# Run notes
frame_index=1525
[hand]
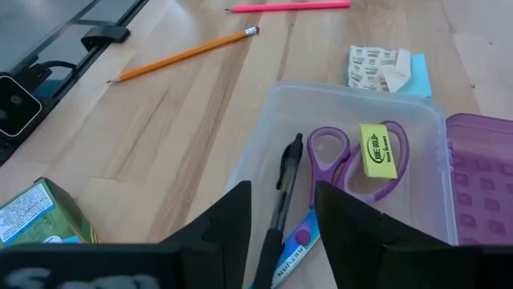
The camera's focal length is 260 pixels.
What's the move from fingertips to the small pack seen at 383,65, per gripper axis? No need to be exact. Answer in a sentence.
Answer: Move 11 cm to the right, 4 cm up and 17 cm forward.
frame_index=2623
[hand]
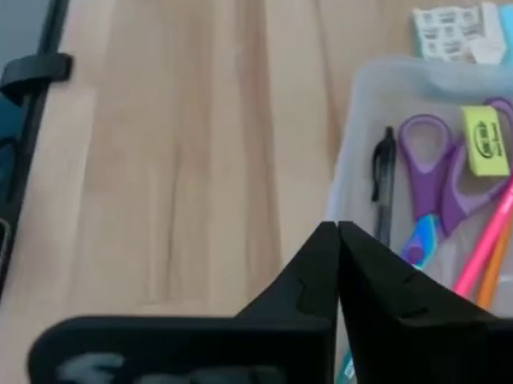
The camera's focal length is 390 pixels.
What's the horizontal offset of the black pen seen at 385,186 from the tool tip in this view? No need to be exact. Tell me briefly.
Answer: Around 4 cm to the right.
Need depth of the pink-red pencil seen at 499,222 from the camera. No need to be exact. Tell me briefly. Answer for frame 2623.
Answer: Estimated at 22 cm.
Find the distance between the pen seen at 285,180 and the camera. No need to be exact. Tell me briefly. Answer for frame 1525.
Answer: 19 cm from the camera.
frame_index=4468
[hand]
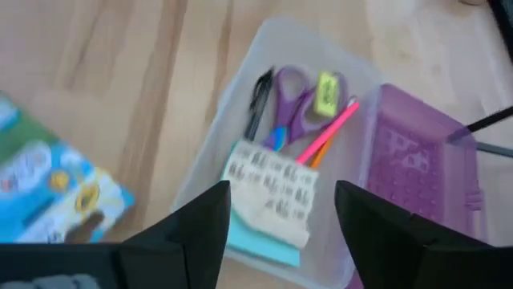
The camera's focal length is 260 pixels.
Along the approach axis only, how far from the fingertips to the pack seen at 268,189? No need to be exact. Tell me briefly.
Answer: Something like 8 cm.
